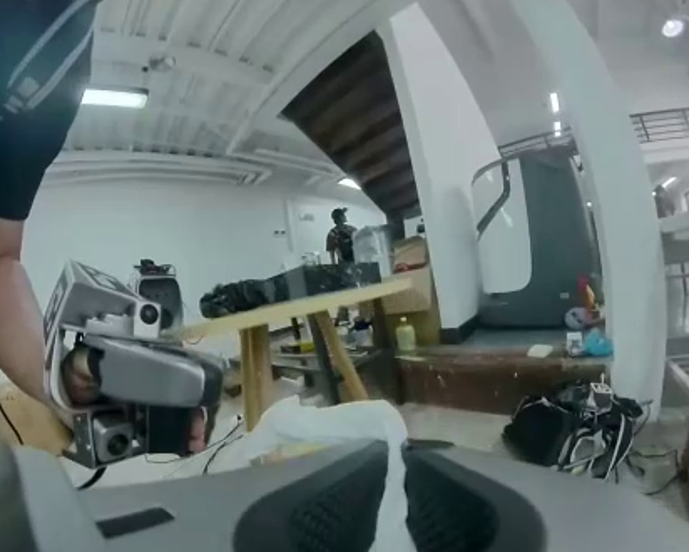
<question>Depth reading at the spot at pixel column 360, row 449? Answer in a sentence.</question>
<answer>The camera is 0.3 ft from the spot at pixel column 360, row 449.</answer>
<question>Which has the larger distance to the camera, the spot at pixel column 465, row 97 or the spot at pixel column 388, row 270? Tell me briefly.</question>
<answer>The spot at pixel column 465, row 97, by depth.</answer>
<question>Could you estimate how far the spot at pixel column 398, row 188 is from the camera? Answer in a sentence.</question>
<answer>Its depth is about 10.4 ft.</answer>
<question>The spot at pixel column 360, row 449 from the spot at pixel column 465, row 97, distance? Tell me briefly.</question>
<answer>Around 12.0 ft, point to point.</answer>
<question>What's the range from the camera to the spot at pixel column 444, row 179? Answer in a sentence.</question>
<answer>It's 4.9 ft away.</answer>
<question>Which is nearer to us in this shot, the spot at pixel column 500, row 87 or the spot at pixel column 529, row 138? Tell me briefly.</question>
<answer>The spot at pixel column 500, row 87, it seems.</answer>
<question>distance the spot at pixel column 388, row 270 and the spot at pixel column 398, row 188
Tell me briefly.</question>
<answer>Just about 5.0 ft.</answer>
